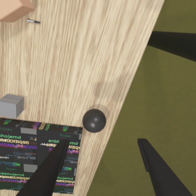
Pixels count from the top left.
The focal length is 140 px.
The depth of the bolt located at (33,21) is 19.2 centimeters.
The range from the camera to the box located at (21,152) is 27.0 centimeters.
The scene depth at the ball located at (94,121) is 22.2 centimeters.
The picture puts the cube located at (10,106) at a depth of 22.2 centimeters.
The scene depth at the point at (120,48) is 21.0 centimeters.
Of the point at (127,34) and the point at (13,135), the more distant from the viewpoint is the point at (13,135).
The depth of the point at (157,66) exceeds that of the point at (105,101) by 84.4 centimeters.
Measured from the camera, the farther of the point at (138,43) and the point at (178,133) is the point at (178,133).
